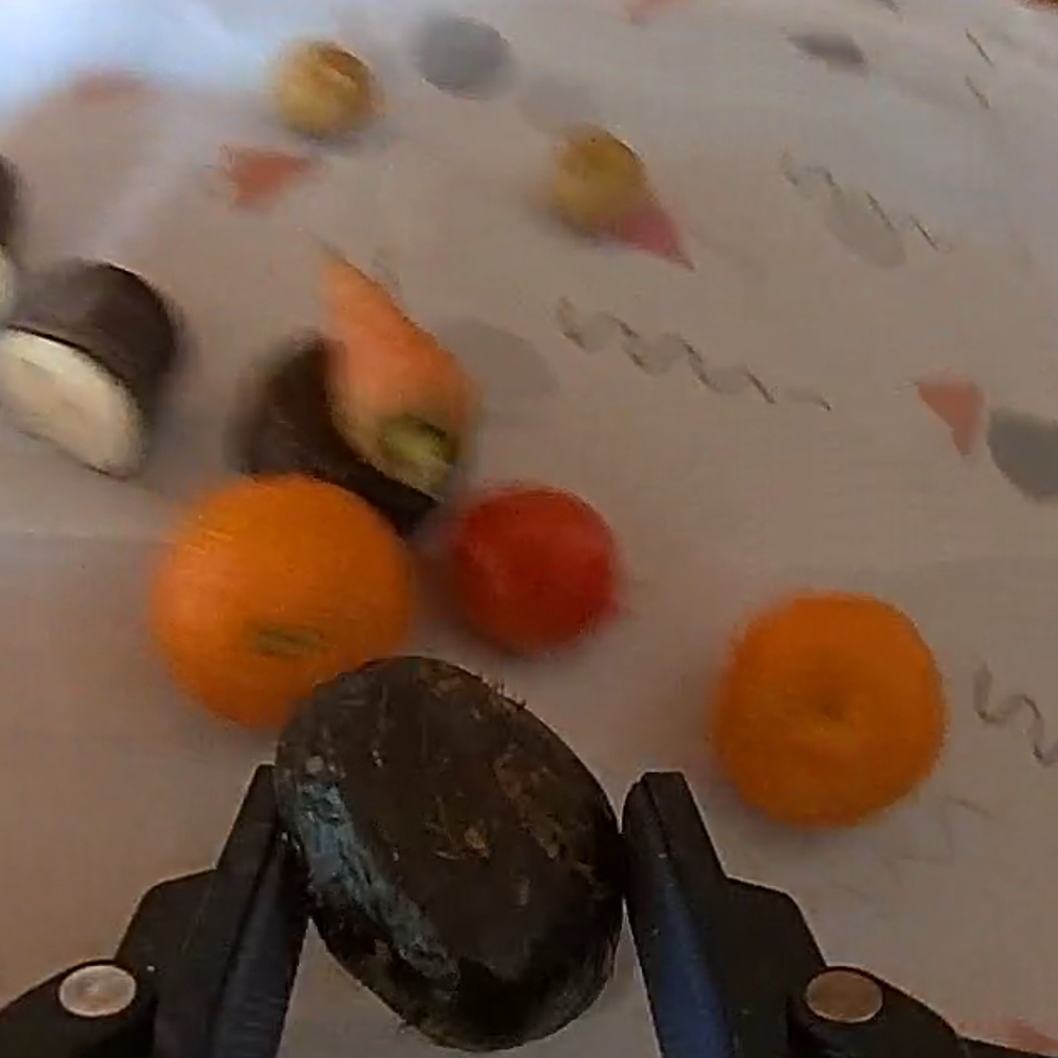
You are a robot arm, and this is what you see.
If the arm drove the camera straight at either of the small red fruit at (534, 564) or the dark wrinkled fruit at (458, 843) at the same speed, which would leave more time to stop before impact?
the small red fruit
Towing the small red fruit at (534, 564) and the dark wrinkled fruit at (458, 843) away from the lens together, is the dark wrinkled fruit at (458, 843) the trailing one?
yes
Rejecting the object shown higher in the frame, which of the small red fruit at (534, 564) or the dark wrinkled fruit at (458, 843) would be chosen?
the dark wrinkled fruit
